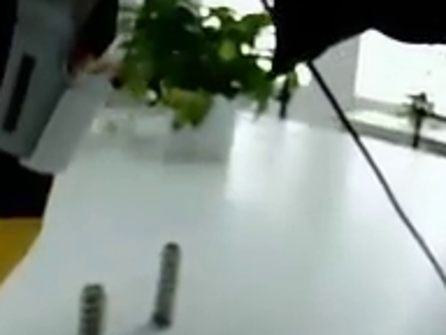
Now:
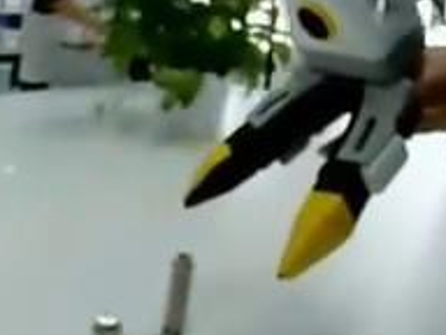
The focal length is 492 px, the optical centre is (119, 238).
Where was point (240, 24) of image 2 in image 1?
[249, 48]
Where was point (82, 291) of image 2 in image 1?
[80, 284]
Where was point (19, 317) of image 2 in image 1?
[18, 302]
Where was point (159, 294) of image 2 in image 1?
[152, 285]
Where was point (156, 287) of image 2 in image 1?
[151, 279]
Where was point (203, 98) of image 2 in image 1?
[211, 120]
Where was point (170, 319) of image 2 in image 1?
[160, 306]
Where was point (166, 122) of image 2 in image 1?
[176, 141]
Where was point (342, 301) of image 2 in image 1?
[331, 303]
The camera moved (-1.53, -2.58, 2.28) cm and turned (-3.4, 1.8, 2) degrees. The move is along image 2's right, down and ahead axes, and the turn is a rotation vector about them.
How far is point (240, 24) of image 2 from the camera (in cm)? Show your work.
In image 1: (249, 48)
Lens distortion: too large to triangulate
Depth by eye ≈ 81.0 cm
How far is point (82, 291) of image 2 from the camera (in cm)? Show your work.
In image 1: (80, 284)
Lens distortion: small
With the camera's turn undone = (80, 284) rotated by (3.4, -1.8, -2) degrees = (66, 256)
Disparity in y = 256 − 291 = -35 px
Pixels from centre = 256 − 238 = 18 px
Depth = (focal length × move down − pixels from centre × move ahead) / disparity = (492 × (-2.58) − 18 × 2.28) / (-35) = (-1269.36 − 41.04) / (-35) = -1310.4 / (-35) = 37.4 cm
